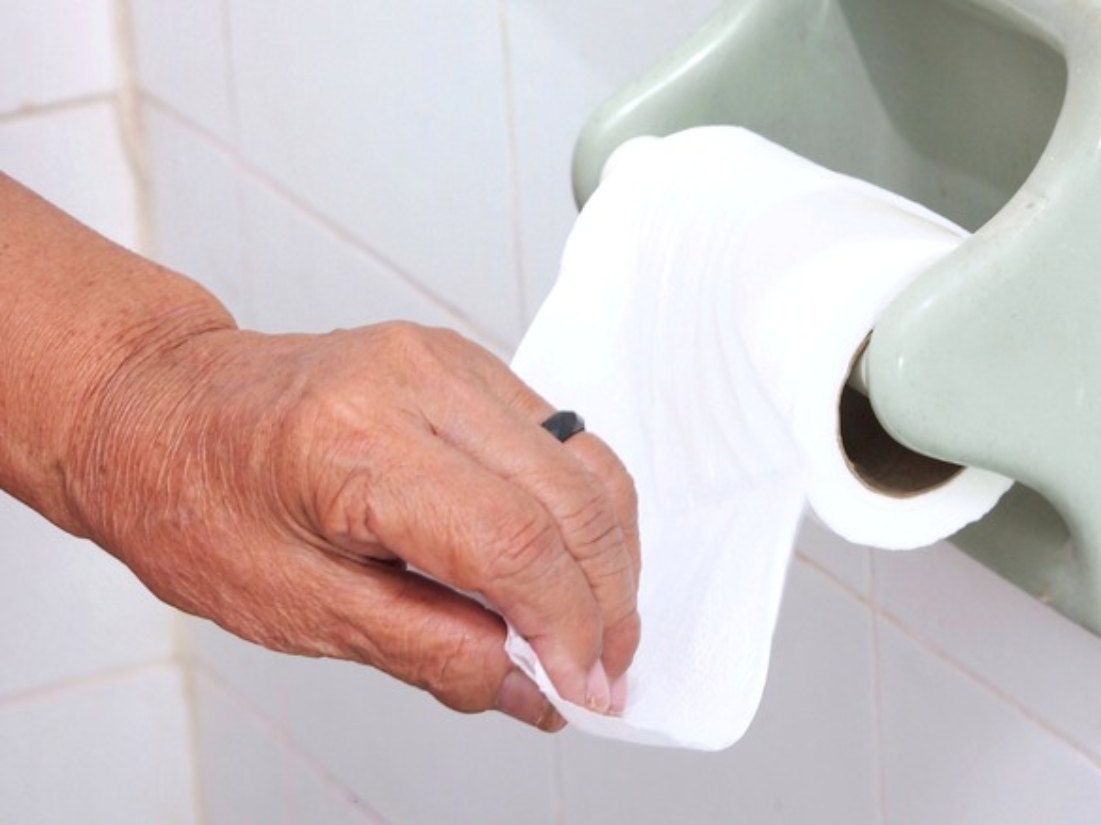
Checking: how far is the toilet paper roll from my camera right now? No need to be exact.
approximately 842 millimetres

